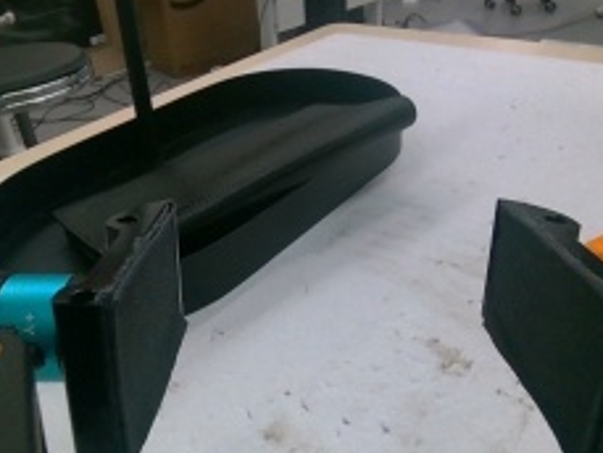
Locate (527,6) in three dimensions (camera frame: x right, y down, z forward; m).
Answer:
(1.271, -1.236, 3.262)

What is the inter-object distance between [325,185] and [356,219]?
27 millimetres

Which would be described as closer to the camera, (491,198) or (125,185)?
(491,198)

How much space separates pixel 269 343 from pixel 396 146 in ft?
0.59

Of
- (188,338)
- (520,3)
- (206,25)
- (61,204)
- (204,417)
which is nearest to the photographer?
(204,417)

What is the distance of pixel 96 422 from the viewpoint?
75mm

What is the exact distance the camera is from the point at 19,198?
32.4 cm

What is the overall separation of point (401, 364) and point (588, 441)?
15.1 centimetres

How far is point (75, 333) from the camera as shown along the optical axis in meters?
0.07

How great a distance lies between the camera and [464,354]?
0.23 m

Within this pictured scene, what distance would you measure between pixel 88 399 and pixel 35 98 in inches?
43.34

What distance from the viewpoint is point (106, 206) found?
34.0cm

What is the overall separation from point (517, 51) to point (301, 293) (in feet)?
1.36

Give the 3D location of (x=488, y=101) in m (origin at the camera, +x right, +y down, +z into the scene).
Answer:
(0.146, -0.098, 0.455)

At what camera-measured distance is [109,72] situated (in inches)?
106.61

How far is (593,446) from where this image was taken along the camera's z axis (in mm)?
77

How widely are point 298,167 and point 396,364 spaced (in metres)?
0.11

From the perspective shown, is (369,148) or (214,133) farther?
(214,133)

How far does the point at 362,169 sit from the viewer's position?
1.110 feet

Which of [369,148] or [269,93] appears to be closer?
[369,148]

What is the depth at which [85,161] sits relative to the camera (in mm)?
359

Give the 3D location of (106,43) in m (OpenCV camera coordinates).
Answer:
(-0.934, -0.875, 2.718)

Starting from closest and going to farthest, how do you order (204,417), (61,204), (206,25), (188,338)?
(204,417), (188,338), (61,204), (206,25)
